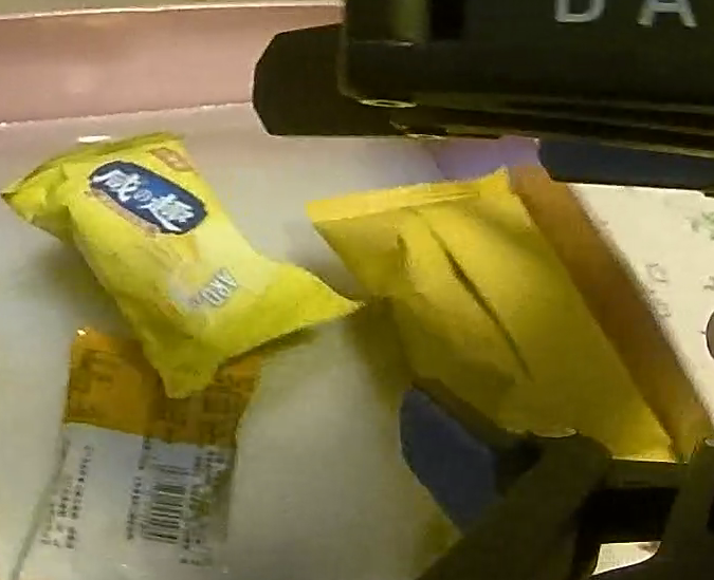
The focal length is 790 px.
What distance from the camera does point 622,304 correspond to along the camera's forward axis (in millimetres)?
226

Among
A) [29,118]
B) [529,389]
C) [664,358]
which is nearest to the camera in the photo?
[529,389]

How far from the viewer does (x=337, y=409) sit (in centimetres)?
22.3

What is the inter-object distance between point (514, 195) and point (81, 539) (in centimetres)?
15.7

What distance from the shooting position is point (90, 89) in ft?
0.826

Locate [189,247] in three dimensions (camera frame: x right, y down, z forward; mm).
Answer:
(-43, -11, 202)

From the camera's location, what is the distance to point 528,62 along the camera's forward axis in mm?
65

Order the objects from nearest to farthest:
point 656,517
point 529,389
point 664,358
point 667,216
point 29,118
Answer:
point 656,517 < point 529,389 < point 664,358 < point 29,118 < point 667,216

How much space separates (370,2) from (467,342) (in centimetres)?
13.9

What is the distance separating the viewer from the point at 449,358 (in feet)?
0.673

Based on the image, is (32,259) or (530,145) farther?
(530,145)

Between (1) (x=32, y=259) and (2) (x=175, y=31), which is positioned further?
(2) (x=175, y=31)

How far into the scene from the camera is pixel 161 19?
244mm

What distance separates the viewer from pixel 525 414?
0.618 ft

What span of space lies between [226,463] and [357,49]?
0.444 ft

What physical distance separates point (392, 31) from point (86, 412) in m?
0.145

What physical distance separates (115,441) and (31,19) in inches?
5.35

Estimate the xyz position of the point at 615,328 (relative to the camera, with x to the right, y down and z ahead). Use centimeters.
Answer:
(7.7, 1.2, 22.7)

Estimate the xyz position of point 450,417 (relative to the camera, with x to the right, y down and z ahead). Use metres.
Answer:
(0.015, 0.020, 0.120)

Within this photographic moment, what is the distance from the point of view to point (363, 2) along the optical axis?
0.070 m

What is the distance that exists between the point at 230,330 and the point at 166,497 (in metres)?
0.044

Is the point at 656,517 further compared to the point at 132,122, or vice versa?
the point at 132,122

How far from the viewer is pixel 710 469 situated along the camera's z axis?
0.298ft
